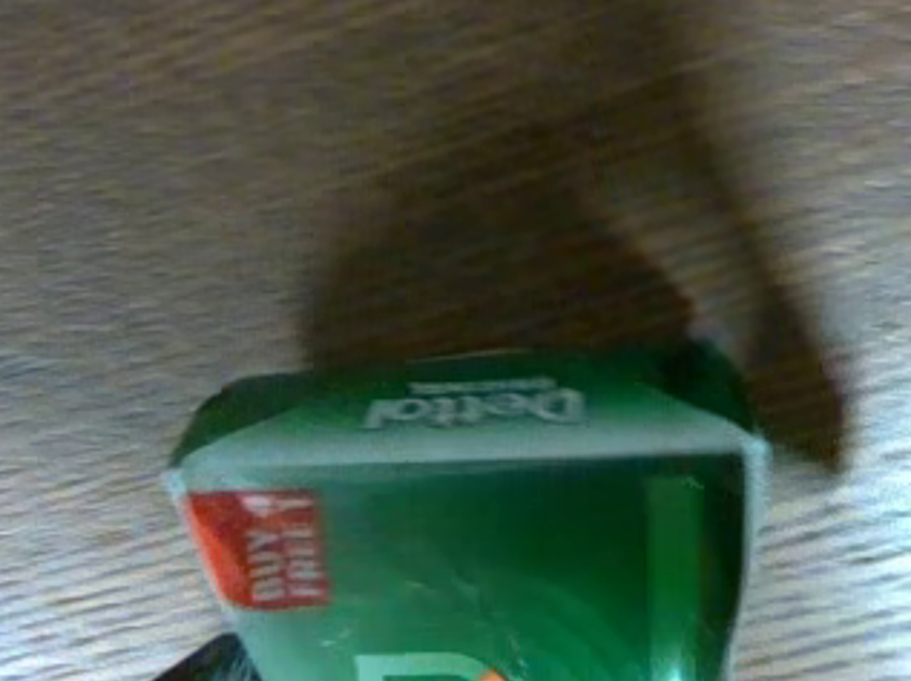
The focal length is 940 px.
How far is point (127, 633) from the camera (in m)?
0.125
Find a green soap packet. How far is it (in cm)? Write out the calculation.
Location: (469, 518)
Endpoints: (222, 603), (737, 603)
Apparent size = 737 - 222 = 515 px
Physical size: about 4.7 cm
Distance = focal length * physical size / apparent size = 940 * 4.7 / 515 = 8.6 cm
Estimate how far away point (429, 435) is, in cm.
8.2
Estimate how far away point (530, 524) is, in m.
0.082
